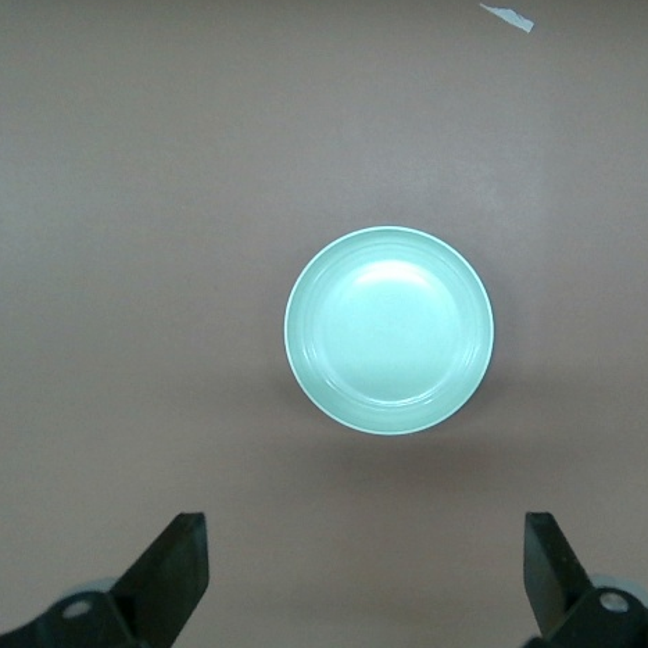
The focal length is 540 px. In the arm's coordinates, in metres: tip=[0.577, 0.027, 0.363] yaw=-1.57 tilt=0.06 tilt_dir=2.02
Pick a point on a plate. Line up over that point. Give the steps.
Plate: pixel (389, 311)
Spot straight below the gripper: (411, 341)
Error right in the image ≈ -0.021 m
Error up in the image ≈ 0.030 m
Image right, in the arm's axes = (cos(yaw), sin(yaw)) = (cos(-1.57), sin(-1.57)) = (0.001, -1.000)
Image up, in the arm's axes = (-sin(yaw), cos(yaw)) = (1.000, 0.001)
Move = error right × image right + error up × image up = -0.021 × (0.001, -1.000) + 0.030 × (1.000, 0.001) = (0.030, 0.021) m
Goal = tip + move = (0.577, 0.027) + (0.030, 0.021) = (0.607, 0.048) m
Length of the move = √(0.030² + 0.021²) = 0.037 m
Lined up already (within 0.02 m)? 0.037 ≥ 0.02, so no
